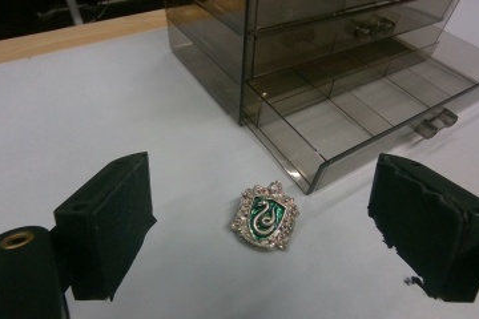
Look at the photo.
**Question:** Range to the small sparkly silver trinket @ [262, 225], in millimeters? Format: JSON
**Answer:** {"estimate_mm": 158}

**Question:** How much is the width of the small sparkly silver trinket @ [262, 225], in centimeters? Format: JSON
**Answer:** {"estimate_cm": 3.2}

